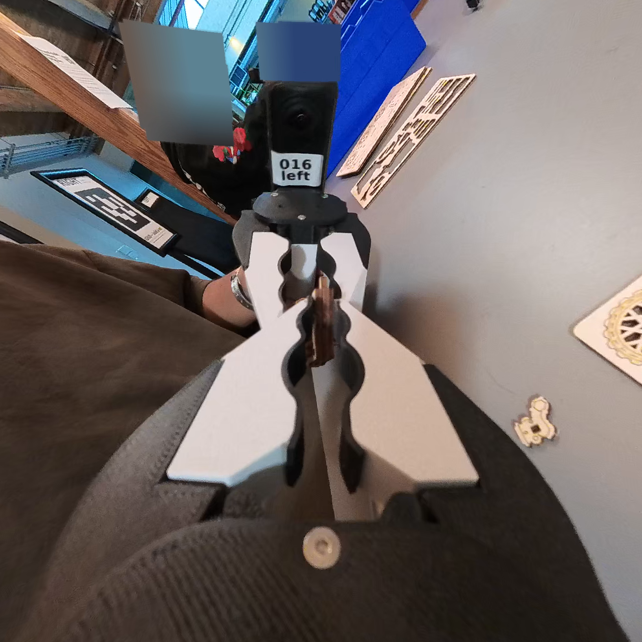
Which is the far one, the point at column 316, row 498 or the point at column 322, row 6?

point at column 322, row 6

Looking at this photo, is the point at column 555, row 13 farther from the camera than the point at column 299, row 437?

yes

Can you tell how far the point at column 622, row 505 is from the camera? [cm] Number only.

9.7

